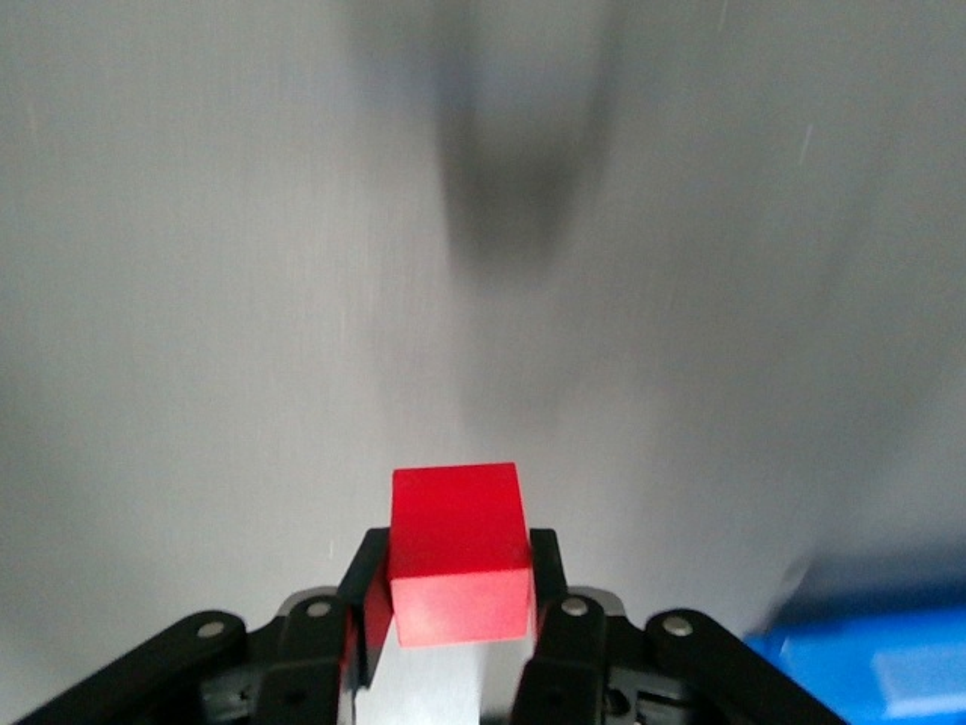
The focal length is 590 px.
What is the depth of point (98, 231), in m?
0.195
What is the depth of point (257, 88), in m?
0.171
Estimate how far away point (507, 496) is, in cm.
15.5
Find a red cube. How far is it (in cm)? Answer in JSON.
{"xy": [461, 574], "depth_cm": 13.7}
